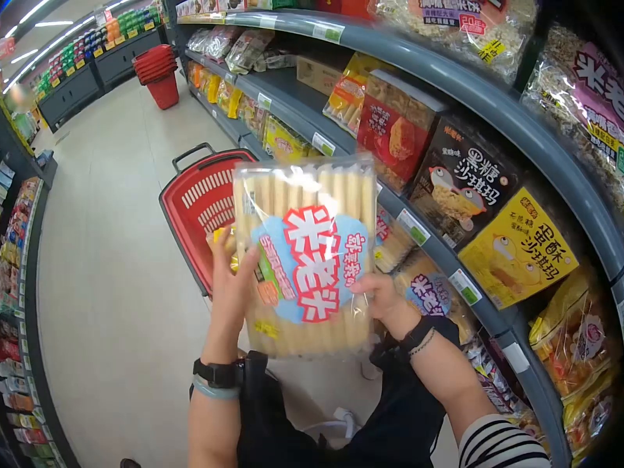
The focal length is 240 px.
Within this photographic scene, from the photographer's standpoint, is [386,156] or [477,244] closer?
[477,244]

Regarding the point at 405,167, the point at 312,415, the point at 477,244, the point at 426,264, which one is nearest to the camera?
the point at 477,244

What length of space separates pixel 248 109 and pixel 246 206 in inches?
34.03

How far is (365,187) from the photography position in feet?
0.992

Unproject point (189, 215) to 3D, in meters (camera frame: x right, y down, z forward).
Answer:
(-0.410, -0.063, 0.731)

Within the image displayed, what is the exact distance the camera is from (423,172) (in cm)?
38.5

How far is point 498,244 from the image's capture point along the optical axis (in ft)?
0.969

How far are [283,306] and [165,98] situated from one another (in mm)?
1672

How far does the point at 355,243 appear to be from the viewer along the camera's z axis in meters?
0.295

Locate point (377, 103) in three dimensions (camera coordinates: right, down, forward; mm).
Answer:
(124, -238, 384)

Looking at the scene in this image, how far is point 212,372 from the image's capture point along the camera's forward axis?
0.254m

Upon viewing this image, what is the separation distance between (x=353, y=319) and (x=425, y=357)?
0.135 meters

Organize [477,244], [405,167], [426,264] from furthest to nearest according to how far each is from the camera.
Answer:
[426,264]
[405,167]
[477,244]

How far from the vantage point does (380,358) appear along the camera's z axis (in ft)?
1.087

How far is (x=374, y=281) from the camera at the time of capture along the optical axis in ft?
1.004

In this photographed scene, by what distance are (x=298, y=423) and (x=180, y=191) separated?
865 millimetres

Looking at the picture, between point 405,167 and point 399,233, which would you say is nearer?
point 405,167

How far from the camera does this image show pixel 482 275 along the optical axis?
0.354 m

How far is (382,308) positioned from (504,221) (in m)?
0.231

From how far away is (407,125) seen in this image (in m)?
0.355

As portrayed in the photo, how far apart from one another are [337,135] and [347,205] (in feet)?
1.084

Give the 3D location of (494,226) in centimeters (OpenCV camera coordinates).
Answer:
(28.6, -1.2, 29.4)
